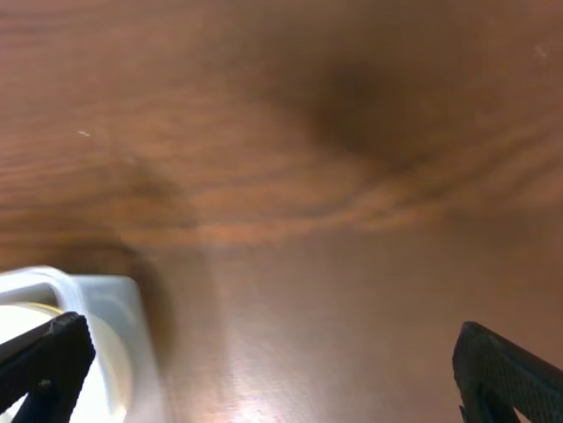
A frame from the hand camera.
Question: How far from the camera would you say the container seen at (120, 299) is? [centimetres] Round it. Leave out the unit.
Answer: 28

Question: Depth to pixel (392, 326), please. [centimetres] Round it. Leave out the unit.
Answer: 26

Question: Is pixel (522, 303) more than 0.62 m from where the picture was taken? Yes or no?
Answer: No.

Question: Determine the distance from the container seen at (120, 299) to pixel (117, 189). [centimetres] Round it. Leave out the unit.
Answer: 8

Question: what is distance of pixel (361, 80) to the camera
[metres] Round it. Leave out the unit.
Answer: 0.28

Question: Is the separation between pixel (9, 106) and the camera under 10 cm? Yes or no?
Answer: No.

